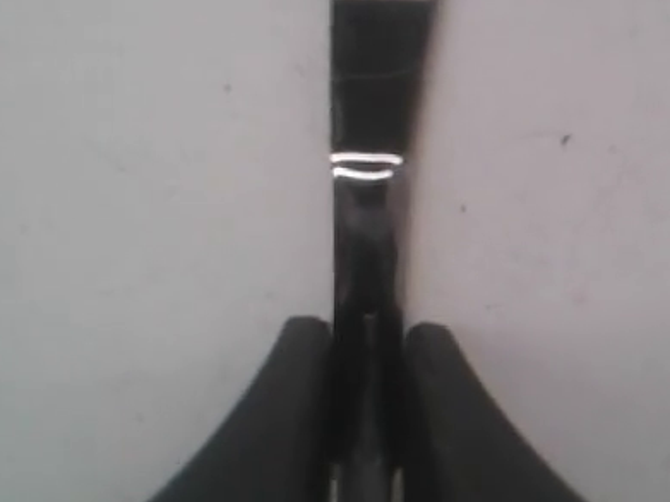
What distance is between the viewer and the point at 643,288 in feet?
0.421

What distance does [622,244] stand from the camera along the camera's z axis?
12.7 cm

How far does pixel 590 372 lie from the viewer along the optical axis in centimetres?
13.1

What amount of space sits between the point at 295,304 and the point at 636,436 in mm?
57

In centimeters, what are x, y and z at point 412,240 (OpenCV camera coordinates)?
(1.1, -0.1, 12.2)

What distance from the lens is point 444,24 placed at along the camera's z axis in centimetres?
11.6

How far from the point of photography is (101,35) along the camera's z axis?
126 millimetres

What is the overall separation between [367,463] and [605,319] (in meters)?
0.043

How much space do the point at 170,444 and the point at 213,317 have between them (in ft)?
0.072

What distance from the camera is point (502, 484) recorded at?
87 millimetres

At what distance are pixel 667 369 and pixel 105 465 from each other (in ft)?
0.294

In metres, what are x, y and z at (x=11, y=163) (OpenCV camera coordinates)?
(-0.049, -0.013, 0.130)

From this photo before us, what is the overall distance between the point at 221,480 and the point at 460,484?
24mm

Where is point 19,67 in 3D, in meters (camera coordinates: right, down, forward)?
(-0.047, -0.027, 0.127)

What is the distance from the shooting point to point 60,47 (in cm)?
12.6

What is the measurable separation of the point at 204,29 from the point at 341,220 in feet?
0.110

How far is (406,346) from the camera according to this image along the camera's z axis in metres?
0.120

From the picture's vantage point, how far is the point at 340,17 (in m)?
0.116
